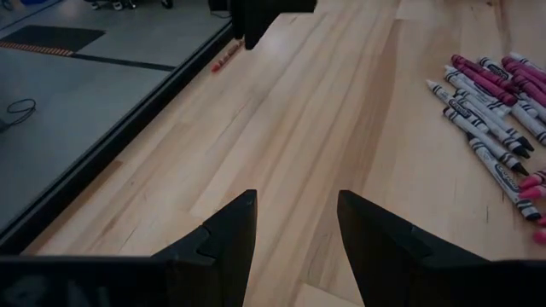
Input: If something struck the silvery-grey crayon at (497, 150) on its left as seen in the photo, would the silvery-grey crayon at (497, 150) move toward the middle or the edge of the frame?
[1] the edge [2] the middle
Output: 1
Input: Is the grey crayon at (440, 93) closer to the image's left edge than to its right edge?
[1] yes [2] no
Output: 2
